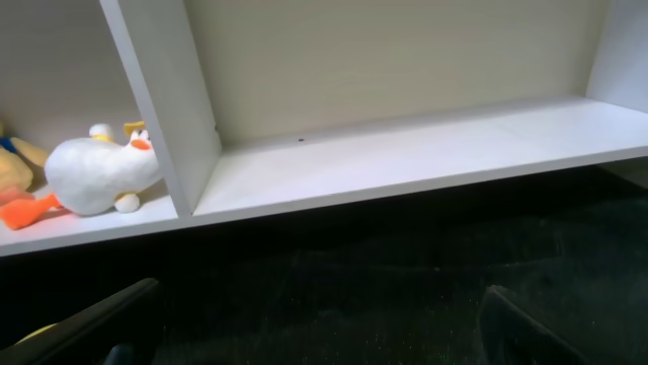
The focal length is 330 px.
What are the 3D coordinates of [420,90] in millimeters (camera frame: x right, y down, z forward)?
(145, -140, 487)

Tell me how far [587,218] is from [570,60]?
0.908 ft

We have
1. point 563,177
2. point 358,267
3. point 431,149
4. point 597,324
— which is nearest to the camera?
point 597,324

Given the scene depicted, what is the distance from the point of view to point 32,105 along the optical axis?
1.361 feet

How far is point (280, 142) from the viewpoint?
0.46 metres

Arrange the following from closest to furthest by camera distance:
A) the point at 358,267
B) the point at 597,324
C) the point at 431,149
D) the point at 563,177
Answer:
the point at 597,324 < the point at 358,267 < the point at 431,149 < the point at 563,177

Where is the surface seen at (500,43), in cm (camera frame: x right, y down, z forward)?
(25.5, -20.4, 47.1)

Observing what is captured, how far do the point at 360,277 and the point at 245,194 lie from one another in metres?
0.14

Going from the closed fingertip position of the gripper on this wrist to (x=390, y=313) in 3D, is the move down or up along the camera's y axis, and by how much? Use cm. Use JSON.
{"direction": "down", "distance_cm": 8.2}

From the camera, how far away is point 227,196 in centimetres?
34.0

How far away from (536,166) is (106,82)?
0.50 m

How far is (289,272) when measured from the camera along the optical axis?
353 mm

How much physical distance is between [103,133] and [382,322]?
32.4 centimetres

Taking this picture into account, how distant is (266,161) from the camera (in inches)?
16.03

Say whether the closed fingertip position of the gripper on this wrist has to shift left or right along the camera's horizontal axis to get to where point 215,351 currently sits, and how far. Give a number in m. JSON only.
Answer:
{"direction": "left", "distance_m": 0.091}

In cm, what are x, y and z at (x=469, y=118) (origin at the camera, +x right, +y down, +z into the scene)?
(20.8, -9.5, 46.7)

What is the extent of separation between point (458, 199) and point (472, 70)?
20.1cm

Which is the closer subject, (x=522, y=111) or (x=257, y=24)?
(x=257, y=24)

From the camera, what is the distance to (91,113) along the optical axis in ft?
1.40

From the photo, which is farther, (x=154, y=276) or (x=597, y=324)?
(x=154, y=276)

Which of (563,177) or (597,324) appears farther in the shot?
(563,177)

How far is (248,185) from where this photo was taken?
0.36m

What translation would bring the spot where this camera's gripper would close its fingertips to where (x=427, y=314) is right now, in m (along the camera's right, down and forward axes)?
(0.090, 0.080, 0.185)

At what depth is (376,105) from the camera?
1.605ft

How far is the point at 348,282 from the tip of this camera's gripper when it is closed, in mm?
240

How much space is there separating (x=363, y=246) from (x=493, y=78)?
33.4cm

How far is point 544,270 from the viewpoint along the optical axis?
30.8 cm
